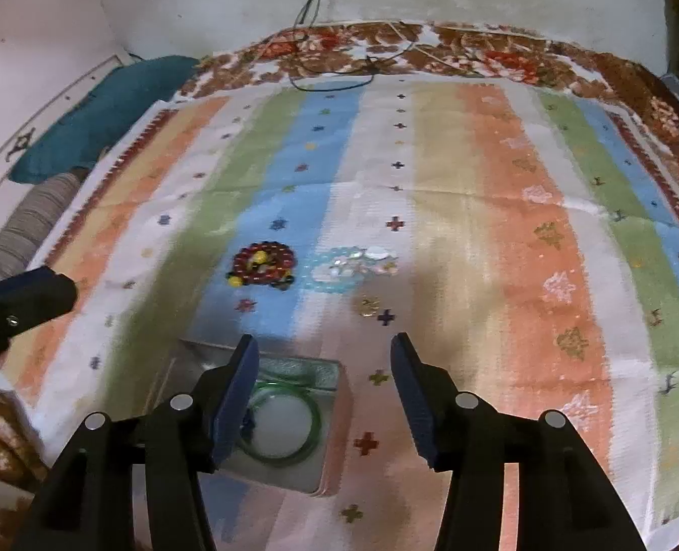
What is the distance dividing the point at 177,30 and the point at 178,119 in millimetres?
537

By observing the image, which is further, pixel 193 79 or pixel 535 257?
pixel 193 79

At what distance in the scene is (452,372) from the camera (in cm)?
23.8

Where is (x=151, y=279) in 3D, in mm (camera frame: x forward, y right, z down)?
(347, -242, 6)

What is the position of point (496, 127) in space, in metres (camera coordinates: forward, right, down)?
(0.441, 0.273, -0.252)

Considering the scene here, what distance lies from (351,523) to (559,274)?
30.9cm

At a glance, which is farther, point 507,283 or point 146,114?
point 146,114

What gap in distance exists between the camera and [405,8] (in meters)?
0.650

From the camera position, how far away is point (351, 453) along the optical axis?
0.699 feet

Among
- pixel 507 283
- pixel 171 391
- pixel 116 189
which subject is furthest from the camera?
pixel 116 189

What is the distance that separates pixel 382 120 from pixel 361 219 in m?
0.245

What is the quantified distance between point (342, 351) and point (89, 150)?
31.81 inches

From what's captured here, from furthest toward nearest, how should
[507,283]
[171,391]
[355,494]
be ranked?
[507,283]
[171,391]
[355,494]

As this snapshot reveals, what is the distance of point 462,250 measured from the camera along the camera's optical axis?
310 millimetres

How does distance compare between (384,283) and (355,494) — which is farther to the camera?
(384,283)

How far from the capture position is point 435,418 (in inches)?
2.80

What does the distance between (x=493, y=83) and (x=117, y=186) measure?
86.4 cm

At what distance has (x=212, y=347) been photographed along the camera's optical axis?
21.9 cm

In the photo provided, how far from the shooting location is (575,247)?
0.950 feet

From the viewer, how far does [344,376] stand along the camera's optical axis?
198 millimetres

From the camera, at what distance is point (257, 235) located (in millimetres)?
369

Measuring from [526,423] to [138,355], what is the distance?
0.350 m

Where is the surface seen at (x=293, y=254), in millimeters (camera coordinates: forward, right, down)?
(342, -51, -24)
